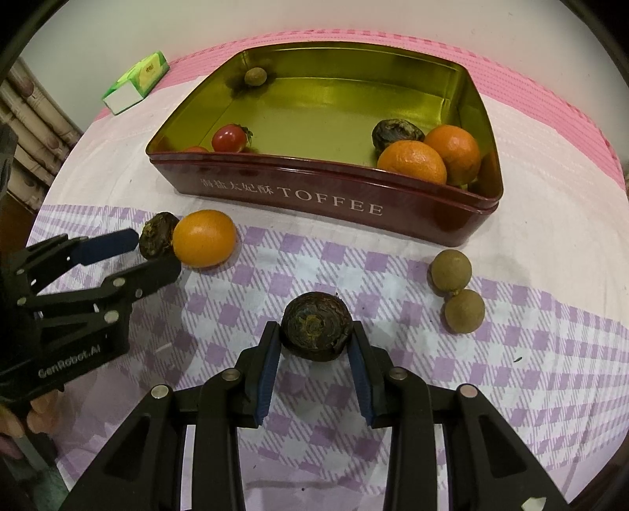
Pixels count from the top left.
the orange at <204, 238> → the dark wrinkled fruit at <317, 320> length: 7.7 cm
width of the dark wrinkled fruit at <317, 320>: 3.3 cm
